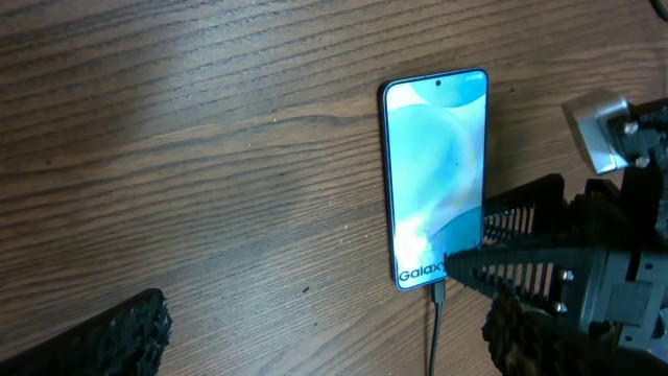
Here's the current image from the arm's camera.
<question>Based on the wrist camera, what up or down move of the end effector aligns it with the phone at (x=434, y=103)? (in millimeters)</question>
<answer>up by 25 mm</answer>
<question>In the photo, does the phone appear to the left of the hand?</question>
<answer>no</answer>
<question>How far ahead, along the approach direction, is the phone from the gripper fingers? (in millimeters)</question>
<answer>153 mm</answer>
